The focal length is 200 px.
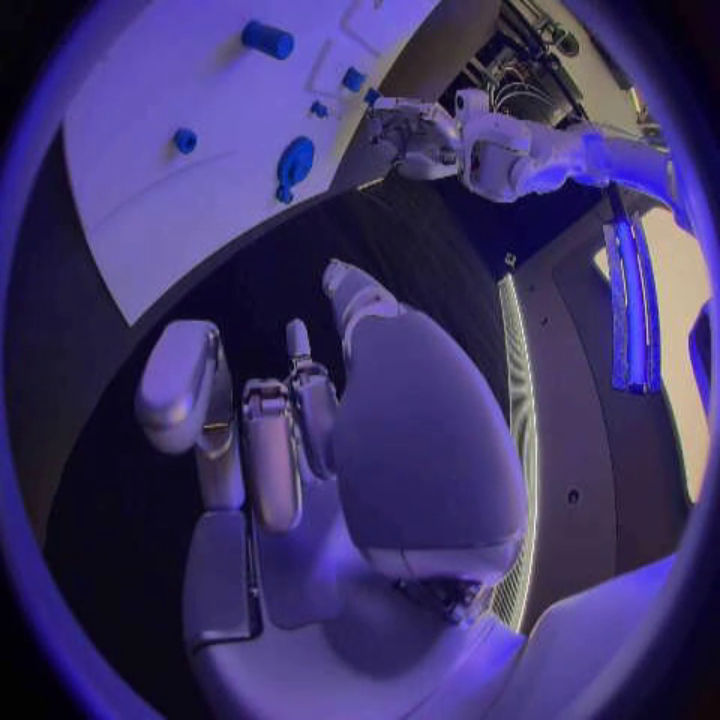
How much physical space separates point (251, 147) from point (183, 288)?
15.5 cm

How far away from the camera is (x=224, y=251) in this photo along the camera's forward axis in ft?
0.738

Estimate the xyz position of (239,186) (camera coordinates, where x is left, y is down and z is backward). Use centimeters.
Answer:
(12.8, -15.2, -17.1)

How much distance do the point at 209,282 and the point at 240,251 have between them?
62 millimetres

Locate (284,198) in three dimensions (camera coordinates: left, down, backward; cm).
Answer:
(9.9, -18.0, -24.0)

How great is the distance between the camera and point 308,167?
225mm

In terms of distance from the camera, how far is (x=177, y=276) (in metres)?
0.166

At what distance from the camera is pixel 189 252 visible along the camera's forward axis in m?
0.164

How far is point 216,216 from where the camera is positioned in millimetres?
170

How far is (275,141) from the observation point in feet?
0.541

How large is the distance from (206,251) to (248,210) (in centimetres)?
6.8

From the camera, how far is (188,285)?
0.197m

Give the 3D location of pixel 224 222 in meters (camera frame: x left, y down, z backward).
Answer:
(0.153, -0.128, -0.187)

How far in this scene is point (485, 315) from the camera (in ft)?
5.236

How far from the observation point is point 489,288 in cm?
191.9
